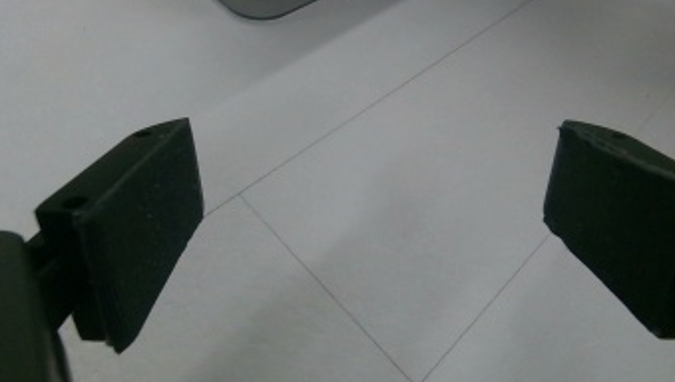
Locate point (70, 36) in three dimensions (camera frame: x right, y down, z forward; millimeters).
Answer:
(-128, -74, 206)

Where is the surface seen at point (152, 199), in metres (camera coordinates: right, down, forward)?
(-0.035, 0.002, 0.083)

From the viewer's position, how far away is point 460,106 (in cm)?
20.3

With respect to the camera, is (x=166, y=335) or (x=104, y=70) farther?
(x=104, y=70)

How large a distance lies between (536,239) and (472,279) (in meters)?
0.033

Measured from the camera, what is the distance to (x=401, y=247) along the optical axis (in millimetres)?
162

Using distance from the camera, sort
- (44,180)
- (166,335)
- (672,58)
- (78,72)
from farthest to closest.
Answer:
(672,58)
(78,72)
(44,180)
(166,335)

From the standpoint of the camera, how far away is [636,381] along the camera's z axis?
143 millimetres

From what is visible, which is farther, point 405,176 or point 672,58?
point 672,58

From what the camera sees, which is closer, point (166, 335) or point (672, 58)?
point (166, 335)

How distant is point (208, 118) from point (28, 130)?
0.071 m

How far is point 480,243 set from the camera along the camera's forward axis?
0.542ft

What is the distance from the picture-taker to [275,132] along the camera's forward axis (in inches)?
7.31

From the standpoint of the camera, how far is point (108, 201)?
70 millimetres

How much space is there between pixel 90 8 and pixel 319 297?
7.42 inches

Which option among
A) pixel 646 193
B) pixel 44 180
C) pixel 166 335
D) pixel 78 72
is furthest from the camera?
pixel 78 72

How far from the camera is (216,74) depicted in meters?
0.200

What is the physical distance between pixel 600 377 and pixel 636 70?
0.171 m

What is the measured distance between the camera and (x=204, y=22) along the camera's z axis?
0.219 meters

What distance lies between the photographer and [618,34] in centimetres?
24.5

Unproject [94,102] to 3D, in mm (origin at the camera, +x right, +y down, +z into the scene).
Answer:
(-105, -38, 186)

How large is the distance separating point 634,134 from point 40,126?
0.265 meters

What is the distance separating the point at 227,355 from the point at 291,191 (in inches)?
2.50
